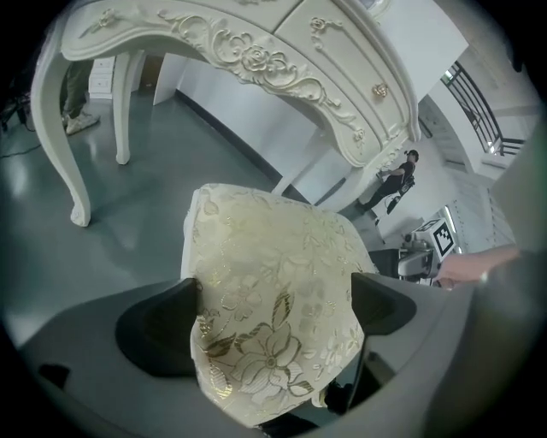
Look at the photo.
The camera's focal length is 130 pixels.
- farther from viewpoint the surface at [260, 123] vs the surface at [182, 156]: the surface at [260, 123]
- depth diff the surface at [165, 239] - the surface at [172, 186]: -133 mm
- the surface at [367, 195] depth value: 2615 mm
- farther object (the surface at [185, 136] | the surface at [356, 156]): the surface at [185, 136]
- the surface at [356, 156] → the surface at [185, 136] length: 1156 mm
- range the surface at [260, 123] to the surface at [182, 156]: 631 mm
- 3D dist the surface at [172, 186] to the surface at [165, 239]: 294 mm
